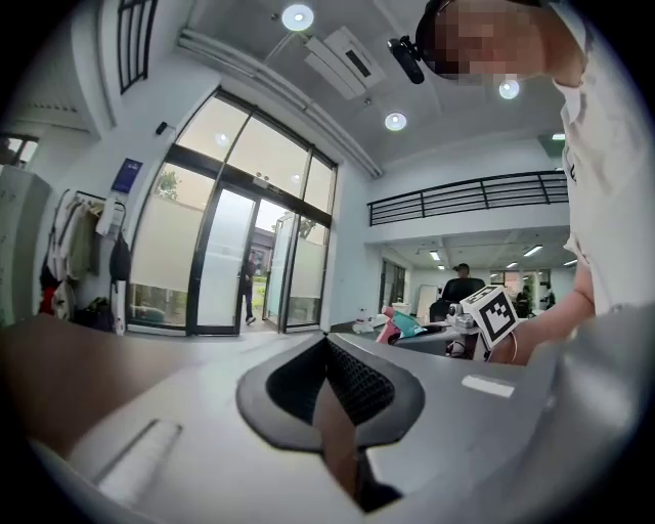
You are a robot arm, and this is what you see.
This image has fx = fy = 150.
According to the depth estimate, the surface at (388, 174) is 14.3 feet from the camera.
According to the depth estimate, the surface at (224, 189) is 6.8 feet from the camera.
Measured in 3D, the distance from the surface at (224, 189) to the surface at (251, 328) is 8.0 feet.
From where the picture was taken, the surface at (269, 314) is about 10.0 feet away.
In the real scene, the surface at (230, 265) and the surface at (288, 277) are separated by 3.4 feet, point to point.
